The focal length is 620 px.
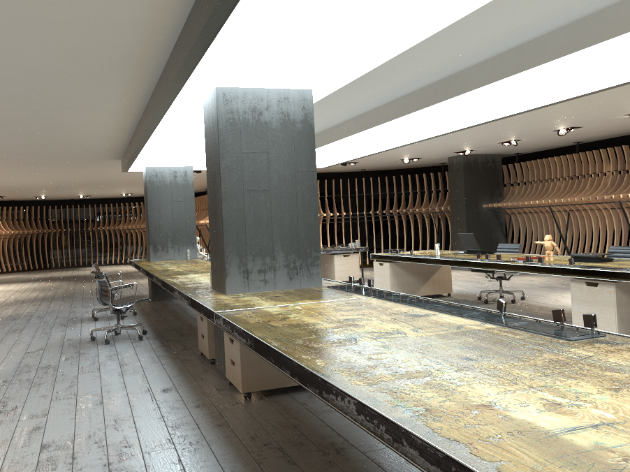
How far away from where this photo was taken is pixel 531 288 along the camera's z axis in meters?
10.9

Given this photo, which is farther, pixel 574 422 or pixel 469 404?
pixel 469 404

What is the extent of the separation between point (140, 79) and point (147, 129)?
150 centimetres

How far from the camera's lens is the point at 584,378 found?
2.16 meters

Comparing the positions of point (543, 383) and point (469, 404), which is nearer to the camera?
point (469, 404)

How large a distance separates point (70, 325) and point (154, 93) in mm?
4370

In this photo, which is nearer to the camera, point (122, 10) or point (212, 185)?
point (122, 10)

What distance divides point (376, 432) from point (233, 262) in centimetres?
358

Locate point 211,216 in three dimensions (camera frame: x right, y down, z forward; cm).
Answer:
(-95, -19, 572)

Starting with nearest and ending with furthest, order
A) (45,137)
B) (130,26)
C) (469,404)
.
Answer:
(469,404), (130,26), (45,137)

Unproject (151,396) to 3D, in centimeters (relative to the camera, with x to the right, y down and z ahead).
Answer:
(-131, 128, 499)

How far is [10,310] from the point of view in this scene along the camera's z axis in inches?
445

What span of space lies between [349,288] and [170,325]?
13.8 feet

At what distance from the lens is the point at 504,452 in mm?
1527

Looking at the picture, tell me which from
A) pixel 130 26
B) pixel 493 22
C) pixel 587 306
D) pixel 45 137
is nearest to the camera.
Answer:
pixel 130 26

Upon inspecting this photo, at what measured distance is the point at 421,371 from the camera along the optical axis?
236cm

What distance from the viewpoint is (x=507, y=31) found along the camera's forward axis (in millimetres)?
4890

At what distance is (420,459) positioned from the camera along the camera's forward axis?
5.39 feet

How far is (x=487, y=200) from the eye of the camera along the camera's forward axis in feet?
49.1

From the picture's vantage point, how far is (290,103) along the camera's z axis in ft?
18.1

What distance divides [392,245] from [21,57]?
59.8 ft

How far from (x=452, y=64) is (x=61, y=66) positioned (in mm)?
3560

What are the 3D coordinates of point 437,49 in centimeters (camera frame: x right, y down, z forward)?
(106, -161, 532)
